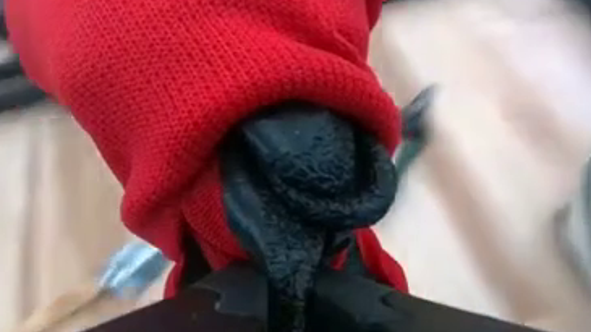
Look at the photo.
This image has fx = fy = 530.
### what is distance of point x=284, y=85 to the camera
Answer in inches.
3.9 inches

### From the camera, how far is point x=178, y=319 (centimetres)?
5.9 centimetres

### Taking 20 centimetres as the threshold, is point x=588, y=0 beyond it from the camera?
Yep

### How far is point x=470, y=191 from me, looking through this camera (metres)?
0.461 metres

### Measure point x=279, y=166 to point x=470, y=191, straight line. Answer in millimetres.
395 millimetres

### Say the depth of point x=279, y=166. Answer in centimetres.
9.6 centimetres

